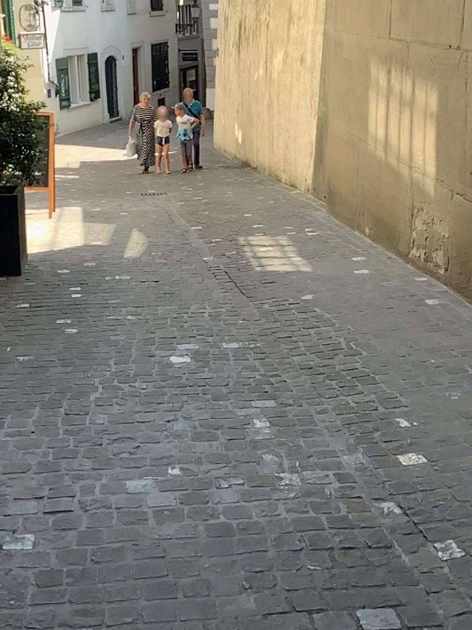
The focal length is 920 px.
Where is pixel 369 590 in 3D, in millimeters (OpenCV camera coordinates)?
(388, 796, 2759)

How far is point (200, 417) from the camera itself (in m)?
4.01

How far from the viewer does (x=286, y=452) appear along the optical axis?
3679 millimetres

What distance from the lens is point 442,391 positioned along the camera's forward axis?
4.27 m

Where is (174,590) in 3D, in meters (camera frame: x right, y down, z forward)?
(-0.18, 0.79, 2.75)

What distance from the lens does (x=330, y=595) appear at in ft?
9.00

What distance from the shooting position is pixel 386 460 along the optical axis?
3.58 metres

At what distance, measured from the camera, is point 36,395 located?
423 centimetres

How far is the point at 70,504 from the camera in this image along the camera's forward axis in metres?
3.24

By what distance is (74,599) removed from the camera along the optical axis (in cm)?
271

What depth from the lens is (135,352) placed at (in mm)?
4852
